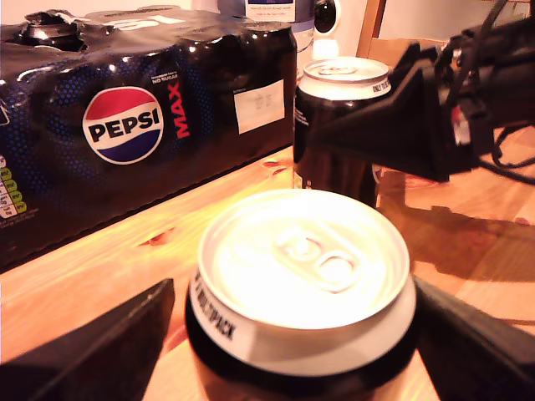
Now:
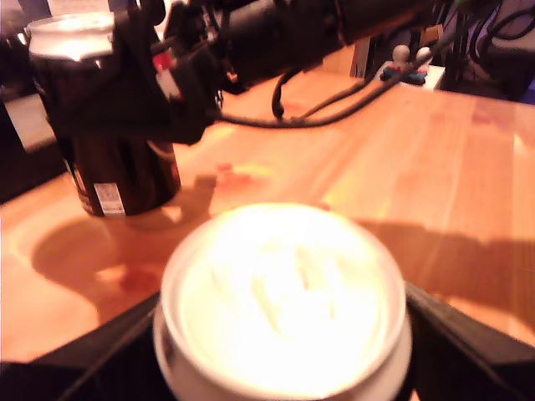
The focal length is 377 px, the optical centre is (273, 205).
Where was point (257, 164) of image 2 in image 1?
hidden
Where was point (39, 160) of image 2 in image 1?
[247, 146]
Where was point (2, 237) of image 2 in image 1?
[223, 206]
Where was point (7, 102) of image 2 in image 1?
[236, 93]
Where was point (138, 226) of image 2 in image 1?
hidden
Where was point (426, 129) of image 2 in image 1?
out of view
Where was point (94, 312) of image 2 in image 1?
hidden
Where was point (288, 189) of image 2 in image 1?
[478, 196]
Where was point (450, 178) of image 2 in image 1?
out of view
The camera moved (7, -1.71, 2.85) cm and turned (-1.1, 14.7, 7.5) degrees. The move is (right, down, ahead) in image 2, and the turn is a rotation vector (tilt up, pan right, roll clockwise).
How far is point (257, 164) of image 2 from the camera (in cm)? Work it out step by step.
In image 1: hidden, so can't triangulate
Depth ~ 36.2 cm
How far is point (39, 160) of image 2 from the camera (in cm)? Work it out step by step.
In image 1: (247, 146)
Lens distortion: small
With the camera's turn undone = (247, 146) rotated by (1.1, -14.7, -7.5) degrees = (137, 146)
Shift in x = 137 - 39 = 98 px
Pixels from centre = 137 - 273 = -136 px
Depth = (focal length * move right - pixels from centre * move ahead) / shift = (377 * 7 - (-136) * 2.85) / 98 = (2639 - (-387.6)) / 98 = 3026.6 / 98 = 30.9 cm
